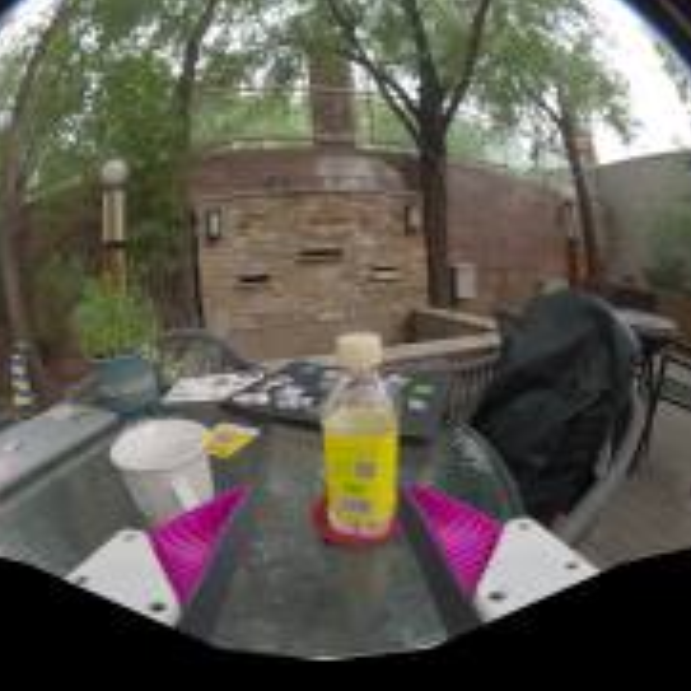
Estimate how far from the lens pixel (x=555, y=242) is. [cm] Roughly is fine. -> around 417 cm
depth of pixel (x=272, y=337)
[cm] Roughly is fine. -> around 358 cm
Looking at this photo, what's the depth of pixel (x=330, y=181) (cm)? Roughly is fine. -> around 336 cm
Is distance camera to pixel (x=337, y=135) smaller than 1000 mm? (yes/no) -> no
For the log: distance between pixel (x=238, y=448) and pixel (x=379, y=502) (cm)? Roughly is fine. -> around 20 cm
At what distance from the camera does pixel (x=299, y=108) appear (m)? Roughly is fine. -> around 3.02 m
